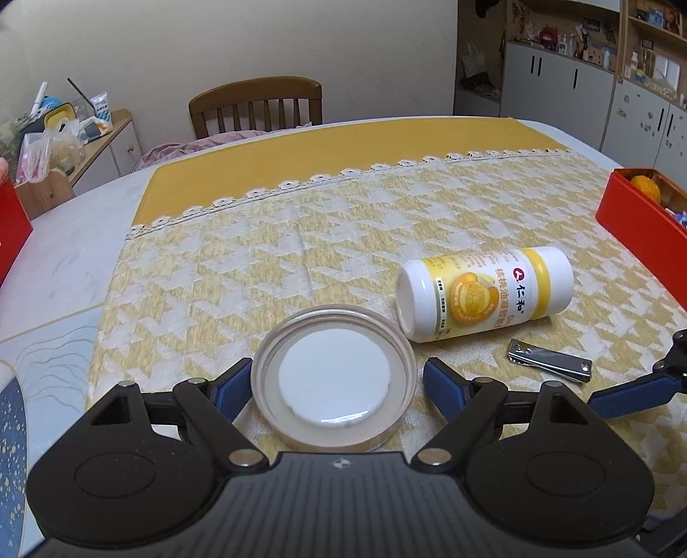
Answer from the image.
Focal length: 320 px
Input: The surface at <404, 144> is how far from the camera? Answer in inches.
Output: Roughly 15.7 inches.
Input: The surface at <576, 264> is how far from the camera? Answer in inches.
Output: Roughly 8.8 inches.
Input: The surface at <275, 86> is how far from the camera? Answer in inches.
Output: Roughly 33.4 inches.
